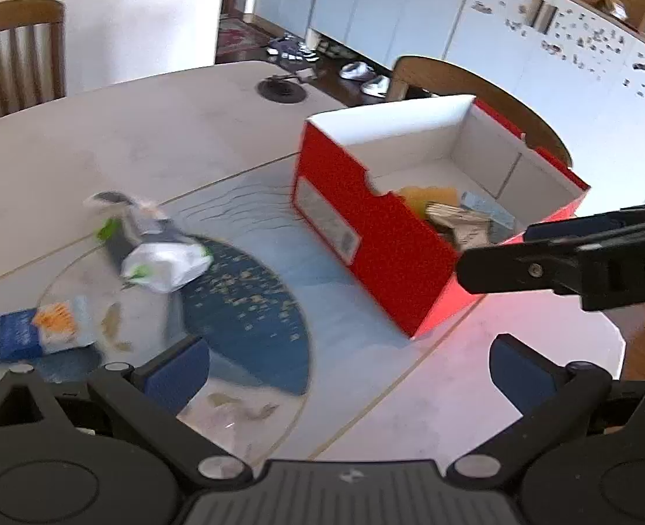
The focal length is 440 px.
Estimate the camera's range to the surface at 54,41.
0.889 m
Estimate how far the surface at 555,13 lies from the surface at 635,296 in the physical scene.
1.994 m
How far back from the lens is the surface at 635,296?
0.106 m
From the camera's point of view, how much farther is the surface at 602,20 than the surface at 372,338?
0.973 m
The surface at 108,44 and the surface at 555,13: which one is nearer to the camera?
the surface at 108,44
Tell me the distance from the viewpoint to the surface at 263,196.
0.487 m
